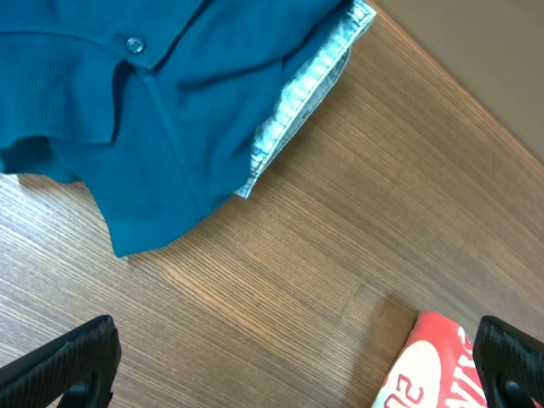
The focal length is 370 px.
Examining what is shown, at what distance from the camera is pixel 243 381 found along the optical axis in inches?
12.61

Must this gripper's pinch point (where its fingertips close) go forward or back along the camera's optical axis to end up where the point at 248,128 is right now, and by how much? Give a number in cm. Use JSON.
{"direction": "forward", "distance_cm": 16.7}

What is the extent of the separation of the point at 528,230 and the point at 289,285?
32.6 centimetres

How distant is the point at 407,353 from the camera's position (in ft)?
1.098

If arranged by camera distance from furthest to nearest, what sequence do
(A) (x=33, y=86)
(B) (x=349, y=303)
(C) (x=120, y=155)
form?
(B) (x=349, y=303)
(C) (x=120, y=155)
(A) (x=33, y=86)

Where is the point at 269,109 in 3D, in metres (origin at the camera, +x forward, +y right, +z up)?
(0.268, -0.002, 0.069)

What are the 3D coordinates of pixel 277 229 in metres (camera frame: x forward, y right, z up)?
(0.349, 0.005, -0.024)

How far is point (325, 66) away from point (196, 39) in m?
0.105

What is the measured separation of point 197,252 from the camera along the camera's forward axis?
0.326m

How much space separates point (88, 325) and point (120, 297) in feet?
0.770

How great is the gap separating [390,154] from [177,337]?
0.280 meters

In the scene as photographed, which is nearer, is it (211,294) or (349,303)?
(211,294)

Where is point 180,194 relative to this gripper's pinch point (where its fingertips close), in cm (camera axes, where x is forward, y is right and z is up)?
(16.3, -6.8, 4.1)

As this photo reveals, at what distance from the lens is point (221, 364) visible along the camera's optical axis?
31.8 centimetres

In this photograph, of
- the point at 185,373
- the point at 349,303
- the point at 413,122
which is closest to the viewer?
the point at 185,373

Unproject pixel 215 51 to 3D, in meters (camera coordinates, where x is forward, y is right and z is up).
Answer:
(0.246, -0.037, 0.101)

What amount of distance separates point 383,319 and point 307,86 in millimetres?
239

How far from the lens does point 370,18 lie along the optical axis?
0.948 feet

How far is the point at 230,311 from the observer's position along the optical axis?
326mm

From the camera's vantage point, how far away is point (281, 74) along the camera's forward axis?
0.904ft

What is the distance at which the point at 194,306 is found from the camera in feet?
1.046

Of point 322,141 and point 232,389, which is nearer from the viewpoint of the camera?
point 232,389

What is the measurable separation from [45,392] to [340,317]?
311 millimetres

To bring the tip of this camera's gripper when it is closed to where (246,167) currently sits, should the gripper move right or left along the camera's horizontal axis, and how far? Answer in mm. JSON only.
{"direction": "left", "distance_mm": 25}

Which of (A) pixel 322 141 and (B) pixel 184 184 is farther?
(A) pixel 322 141

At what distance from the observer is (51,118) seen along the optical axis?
212 mm

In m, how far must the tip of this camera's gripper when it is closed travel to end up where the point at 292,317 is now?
0.256
